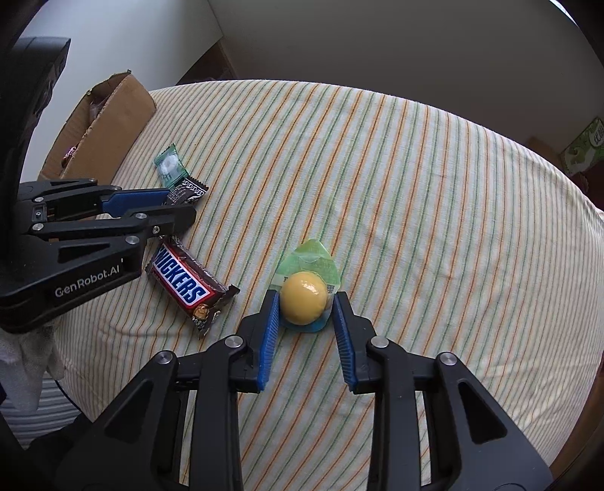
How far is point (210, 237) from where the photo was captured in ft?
0.470

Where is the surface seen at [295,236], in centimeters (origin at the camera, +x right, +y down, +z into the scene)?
(-0.4, -0.2, 13.5)

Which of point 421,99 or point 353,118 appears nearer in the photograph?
point 353,118

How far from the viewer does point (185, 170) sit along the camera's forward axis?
6.33 inches

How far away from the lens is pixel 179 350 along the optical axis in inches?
4.95

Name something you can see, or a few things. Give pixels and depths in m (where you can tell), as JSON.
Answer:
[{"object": "green lid", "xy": [311, 259], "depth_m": 0.127}, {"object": "white cloth", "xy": [26, 359]}]

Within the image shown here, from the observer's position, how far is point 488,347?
0.099 metres

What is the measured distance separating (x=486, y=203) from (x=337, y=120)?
0.397ft

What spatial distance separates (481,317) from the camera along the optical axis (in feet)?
0.345

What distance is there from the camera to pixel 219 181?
0.153m

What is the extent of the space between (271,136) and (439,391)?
6.84 inches

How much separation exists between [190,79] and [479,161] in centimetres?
76.5

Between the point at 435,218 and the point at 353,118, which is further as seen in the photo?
the point at 353,118

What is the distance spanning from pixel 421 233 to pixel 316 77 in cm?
63.7

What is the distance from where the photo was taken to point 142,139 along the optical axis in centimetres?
18.6

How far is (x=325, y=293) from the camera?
11.8cm

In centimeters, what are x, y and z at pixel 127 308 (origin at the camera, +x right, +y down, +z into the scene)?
(-13.8, 5.4, 13.9)

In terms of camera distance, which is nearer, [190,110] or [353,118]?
[353,118]
